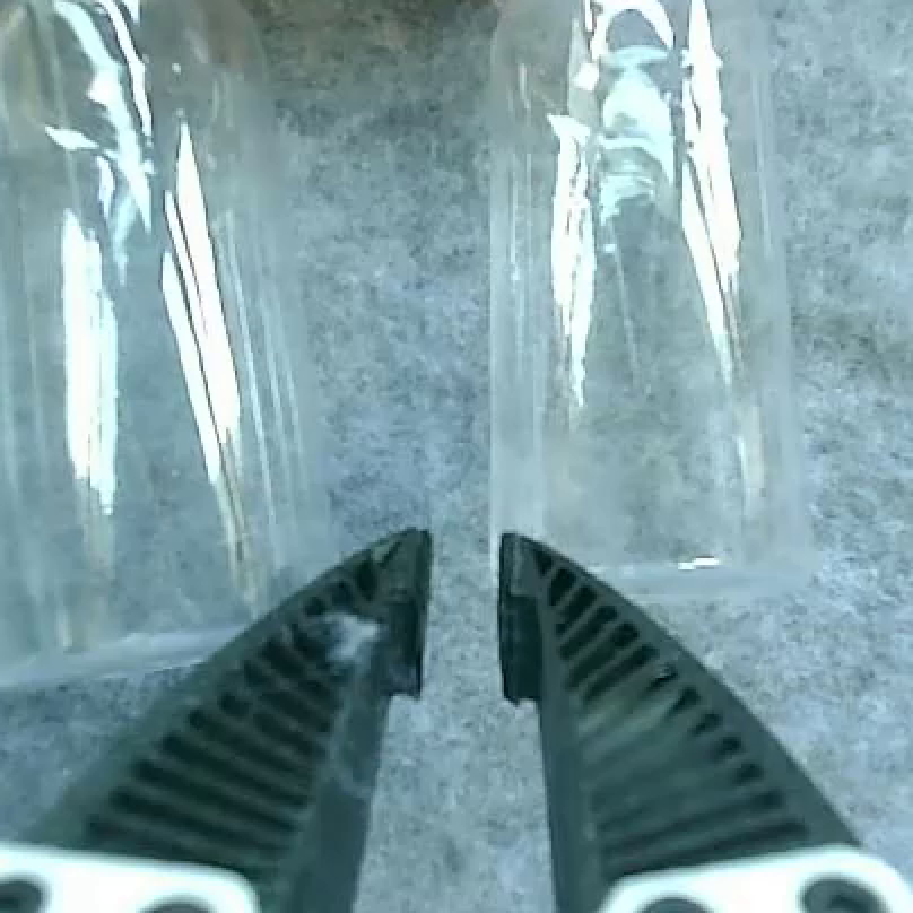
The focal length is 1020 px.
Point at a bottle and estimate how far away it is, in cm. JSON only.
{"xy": [645, 432], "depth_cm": 15.8}
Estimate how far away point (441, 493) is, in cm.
15.1
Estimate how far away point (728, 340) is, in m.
0.164
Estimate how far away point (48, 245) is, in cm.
13.9
